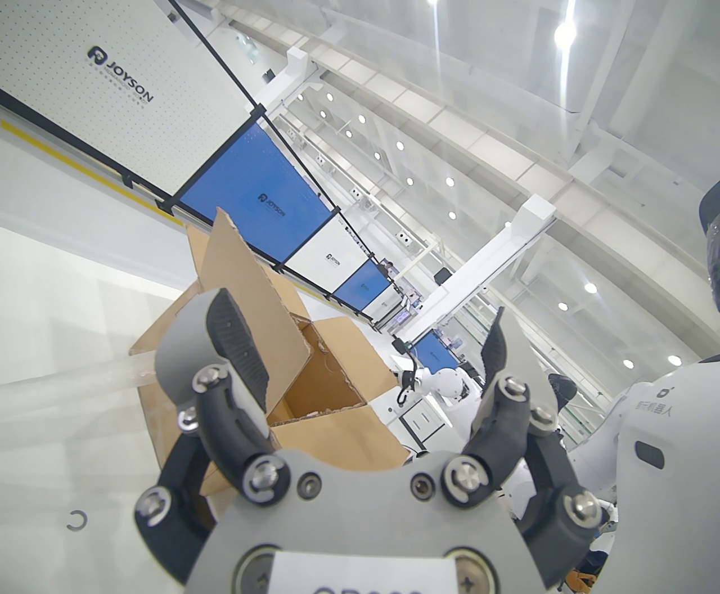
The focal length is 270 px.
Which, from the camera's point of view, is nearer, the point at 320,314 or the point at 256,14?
the point at 320,314

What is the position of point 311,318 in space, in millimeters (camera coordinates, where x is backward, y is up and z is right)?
(-3406, -261, -695)

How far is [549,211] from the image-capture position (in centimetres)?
440.1

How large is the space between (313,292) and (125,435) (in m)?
3.991

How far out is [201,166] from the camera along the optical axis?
213.2cm

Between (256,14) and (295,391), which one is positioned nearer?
(295,391)

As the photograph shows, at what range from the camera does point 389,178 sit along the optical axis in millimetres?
7521

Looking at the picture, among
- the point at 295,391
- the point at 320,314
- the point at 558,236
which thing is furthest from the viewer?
the point at 558,236

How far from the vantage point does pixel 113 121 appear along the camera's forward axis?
5.260 ft

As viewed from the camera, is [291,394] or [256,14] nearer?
[291,394]

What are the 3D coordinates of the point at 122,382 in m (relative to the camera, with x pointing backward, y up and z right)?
(-0.344, -0.114, -0.329)

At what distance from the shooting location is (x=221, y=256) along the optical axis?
318 mm

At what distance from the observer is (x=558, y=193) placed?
452.1cm

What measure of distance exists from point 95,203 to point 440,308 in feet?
17.561

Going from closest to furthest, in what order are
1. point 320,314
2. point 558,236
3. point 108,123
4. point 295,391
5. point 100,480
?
point 100,480 → point 295,391 → point 108,123 → point 320,314 → point 558,236

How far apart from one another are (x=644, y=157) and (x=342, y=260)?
183.72 inches

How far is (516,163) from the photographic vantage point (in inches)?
190.07

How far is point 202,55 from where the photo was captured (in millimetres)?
1638

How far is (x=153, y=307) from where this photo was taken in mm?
490

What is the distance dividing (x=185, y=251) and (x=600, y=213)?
229.90 inches

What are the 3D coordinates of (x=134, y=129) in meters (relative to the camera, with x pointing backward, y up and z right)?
(-1.701, 1.141, -1.583)

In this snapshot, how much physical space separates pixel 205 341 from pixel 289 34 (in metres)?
9.266

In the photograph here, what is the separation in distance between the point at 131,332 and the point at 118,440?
0.600ft
